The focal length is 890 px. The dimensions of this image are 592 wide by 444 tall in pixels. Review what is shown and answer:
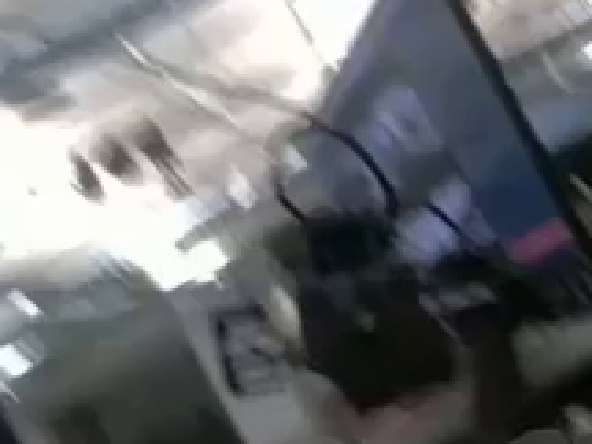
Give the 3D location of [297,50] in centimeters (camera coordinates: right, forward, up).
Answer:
(2.9, 458.3, 83.1)

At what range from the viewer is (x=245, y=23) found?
173.57 inches

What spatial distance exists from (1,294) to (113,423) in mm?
847

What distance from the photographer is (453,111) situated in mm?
1109

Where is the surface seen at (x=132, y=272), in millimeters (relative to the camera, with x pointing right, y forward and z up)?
(-824, 4933, -279)

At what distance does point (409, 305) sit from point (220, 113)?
4406mm

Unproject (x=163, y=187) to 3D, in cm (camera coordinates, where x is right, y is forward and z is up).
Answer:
(-66.8, 497.5, 16.6)

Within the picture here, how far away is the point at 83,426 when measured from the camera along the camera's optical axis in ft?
15.684

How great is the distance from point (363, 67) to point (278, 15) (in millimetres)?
3232

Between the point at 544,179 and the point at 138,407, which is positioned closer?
the point at 544,179

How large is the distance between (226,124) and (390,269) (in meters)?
4.434

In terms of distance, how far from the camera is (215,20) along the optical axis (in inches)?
172.02

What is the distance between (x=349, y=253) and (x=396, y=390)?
9.5cm

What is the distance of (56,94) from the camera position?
14.752ft

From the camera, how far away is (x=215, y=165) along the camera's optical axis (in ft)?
16.323

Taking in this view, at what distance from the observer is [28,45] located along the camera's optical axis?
13.843 feet

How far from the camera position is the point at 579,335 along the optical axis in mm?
1233

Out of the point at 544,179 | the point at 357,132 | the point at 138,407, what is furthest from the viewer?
the point at 138,407

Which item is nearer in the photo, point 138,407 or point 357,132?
point 357,132

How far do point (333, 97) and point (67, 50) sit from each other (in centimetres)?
307.7

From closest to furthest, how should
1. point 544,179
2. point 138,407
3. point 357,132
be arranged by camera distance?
point 544,179
point 357,132
point 138,407

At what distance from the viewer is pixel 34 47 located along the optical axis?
4.232 m
